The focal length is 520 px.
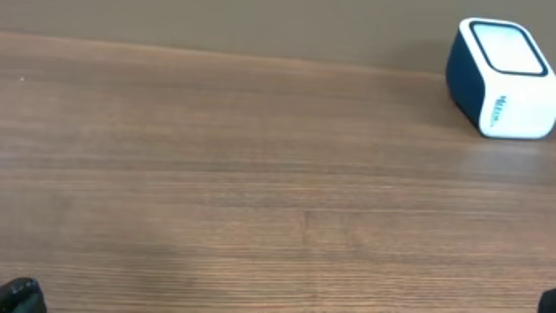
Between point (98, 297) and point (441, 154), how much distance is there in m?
0.32

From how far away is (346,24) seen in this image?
0.61 metres

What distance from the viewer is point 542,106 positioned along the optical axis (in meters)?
0.51

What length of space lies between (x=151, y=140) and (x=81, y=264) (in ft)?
0.48

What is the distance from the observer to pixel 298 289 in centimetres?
33.2

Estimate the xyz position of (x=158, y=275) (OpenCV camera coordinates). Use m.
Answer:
(-0.073, 0.072, 0.329)

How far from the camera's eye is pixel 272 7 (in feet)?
1.95

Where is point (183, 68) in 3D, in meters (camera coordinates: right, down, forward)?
(-0.102, -0.097, 0.568)

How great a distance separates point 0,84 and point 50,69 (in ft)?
0.17

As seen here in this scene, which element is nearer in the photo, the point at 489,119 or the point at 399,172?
the point at 399,172

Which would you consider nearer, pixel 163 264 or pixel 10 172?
pixel 163 264

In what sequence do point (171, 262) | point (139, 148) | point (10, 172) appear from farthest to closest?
point (139, 148), point (10, 172), point (171, 262)

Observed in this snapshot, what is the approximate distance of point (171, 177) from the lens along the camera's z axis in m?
0.41

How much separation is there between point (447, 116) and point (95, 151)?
0.36 meters

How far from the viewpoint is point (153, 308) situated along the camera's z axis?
308 millimetres

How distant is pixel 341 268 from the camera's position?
1.156 ft

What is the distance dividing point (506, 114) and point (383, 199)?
7.41 inches

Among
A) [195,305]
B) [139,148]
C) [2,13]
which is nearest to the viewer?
[195,305]

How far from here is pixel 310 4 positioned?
594 mm

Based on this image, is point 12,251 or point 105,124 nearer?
point 12,251

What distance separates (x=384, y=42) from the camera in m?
0.63

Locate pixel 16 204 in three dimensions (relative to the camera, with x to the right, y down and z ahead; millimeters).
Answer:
(-177, 32, 365)

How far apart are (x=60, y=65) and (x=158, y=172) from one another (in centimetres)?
21.1
